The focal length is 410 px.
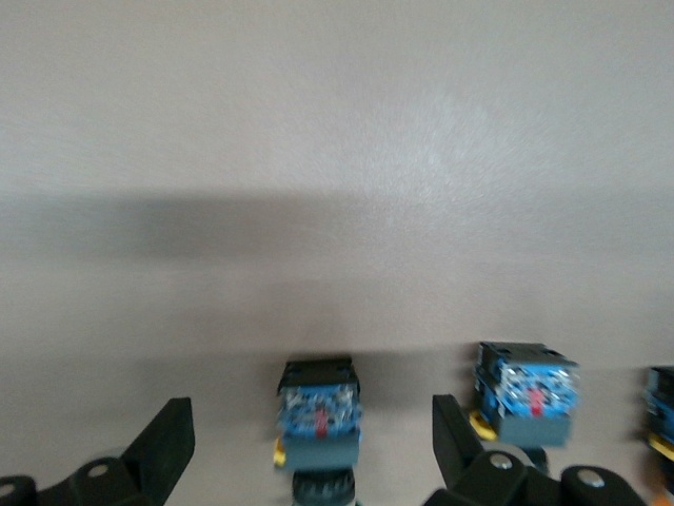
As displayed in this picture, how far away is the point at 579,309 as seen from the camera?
0.194 m

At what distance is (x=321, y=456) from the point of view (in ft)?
0.551

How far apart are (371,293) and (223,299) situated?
6.7 centimetres

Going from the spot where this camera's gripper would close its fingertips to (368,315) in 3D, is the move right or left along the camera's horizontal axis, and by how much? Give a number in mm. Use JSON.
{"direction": "right", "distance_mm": 24}

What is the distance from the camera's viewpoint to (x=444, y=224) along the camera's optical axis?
0.607ft

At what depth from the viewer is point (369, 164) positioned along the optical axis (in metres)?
0.180

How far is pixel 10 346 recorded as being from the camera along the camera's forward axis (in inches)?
7.25

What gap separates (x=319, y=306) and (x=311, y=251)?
0.084 feet

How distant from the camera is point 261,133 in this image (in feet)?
0.577

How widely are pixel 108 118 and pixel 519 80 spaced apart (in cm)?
17.8

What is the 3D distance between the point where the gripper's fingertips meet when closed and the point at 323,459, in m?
0.026

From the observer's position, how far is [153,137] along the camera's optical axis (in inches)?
6.85

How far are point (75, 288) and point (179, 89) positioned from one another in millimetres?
100

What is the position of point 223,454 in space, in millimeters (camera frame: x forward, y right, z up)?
(197, -56, -97)

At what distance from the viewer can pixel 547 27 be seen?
17.4 centimetres

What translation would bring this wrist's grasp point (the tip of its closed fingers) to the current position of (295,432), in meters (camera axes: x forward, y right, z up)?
(0.003, -0.007, -0.013)

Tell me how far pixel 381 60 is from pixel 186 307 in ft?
0.455

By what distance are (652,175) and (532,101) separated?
0.220 ft

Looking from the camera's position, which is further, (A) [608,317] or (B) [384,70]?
(A) [608,317]

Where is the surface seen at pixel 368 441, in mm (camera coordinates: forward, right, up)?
(199, 14, -91)

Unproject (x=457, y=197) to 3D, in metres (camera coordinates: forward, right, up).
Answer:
(0.183, 0.053, 0.026)

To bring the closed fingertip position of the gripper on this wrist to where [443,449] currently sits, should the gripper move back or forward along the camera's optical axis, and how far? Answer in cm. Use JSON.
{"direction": "back", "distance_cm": 3.1}

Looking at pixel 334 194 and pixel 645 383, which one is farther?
pixel 645 383

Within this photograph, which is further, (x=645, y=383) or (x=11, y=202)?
(x=645, y=383)

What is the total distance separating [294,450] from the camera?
16.7 cm
